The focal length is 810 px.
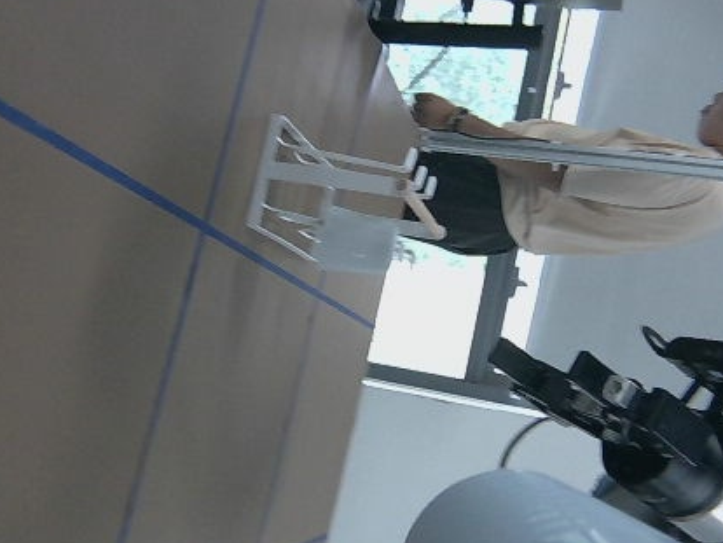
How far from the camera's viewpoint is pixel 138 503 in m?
0.724

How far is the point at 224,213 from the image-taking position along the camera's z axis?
2.577ft

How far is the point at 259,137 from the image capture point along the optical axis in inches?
32.65

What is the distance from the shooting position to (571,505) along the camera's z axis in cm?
18.7

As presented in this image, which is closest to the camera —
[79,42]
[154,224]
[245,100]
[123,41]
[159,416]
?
[79,42]

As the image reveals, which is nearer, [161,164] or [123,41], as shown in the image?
[123,41]

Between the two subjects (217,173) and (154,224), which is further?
(217,173)

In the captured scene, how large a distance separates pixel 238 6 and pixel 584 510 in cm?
66.9

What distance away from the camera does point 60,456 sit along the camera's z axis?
1.979 feet

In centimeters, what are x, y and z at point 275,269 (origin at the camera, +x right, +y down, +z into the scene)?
(-9.6, -0.2, 89.7)

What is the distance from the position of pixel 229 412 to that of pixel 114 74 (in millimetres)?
400

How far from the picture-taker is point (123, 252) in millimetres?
639

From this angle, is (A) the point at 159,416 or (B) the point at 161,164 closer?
(B) the point at 161,164

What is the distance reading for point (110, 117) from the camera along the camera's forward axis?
59.1cm

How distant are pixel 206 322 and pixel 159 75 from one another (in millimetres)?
249

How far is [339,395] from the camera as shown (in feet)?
3.713

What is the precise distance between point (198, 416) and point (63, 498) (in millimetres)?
200

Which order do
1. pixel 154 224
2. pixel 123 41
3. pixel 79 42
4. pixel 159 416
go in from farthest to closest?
pixel 159 416 → pixel 154 224 → pixel 123 41 → pixel 79 42

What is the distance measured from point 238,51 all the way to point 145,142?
0.578ft

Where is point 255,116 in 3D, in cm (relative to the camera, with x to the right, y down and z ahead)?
(-10.7, -15.7, 82.5)

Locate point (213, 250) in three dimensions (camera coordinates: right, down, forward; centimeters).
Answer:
(-14.2, -2.0, 77.9)

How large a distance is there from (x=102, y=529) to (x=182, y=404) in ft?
0.458

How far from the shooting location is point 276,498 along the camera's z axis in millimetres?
992
